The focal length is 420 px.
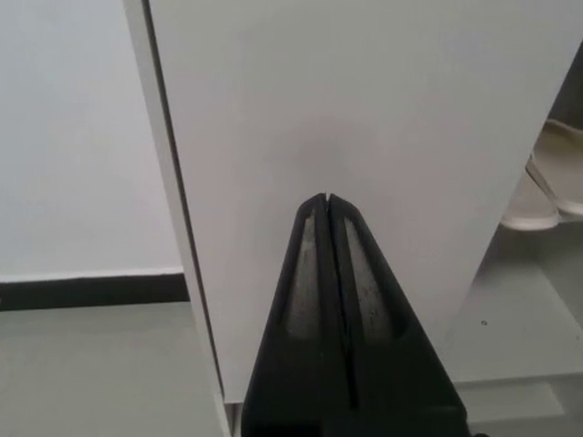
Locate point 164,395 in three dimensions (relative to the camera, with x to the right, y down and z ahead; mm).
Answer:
(-180, 250, 596)

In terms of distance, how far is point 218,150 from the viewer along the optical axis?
0.239 metres

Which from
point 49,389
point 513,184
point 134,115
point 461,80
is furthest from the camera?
point 49,389

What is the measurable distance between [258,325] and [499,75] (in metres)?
0.252

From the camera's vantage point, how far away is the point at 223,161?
24.5 centimetres

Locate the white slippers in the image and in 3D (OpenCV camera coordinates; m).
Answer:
[559, 170], at (0.279, -0.050, 0.440)

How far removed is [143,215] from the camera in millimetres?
594

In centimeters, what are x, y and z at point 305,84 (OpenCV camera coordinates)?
(0.7, -6.9, 22.1)

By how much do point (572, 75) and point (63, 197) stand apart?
0.663 metres

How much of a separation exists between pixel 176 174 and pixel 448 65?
0.159 m

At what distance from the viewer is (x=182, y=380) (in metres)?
0.612

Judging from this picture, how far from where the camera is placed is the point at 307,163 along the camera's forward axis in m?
0.254

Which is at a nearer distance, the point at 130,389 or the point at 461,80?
the point at 461,80

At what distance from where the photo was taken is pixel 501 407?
0.591 metres

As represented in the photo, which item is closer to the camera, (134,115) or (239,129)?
(239,129)

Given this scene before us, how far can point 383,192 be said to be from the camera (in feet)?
0.908

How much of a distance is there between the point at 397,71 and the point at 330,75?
3.6 centimetres

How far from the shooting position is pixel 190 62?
0.205 meters
